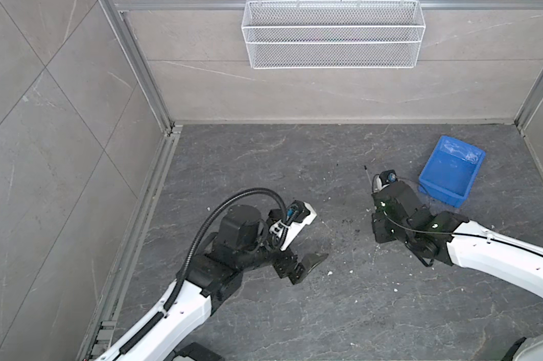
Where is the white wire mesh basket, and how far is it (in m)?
(272, 40), 0.901 m
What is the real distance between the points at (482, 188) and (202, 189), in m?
0.807
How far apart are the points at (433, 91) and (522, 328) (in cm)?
69.3
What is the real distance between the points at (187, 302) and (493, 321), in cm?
67.1
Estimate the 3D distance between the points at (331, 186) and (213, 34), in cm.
53.5
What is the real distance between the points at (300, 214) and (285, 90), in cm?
62.2
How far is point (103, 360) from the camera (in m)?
0.443
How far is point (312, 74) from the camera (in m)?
1.124
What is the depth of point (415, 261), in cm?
92.6
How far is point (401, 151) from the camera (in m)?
1.164
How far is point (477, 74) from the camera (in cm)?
113.0
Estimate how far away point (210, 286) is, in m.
0.553
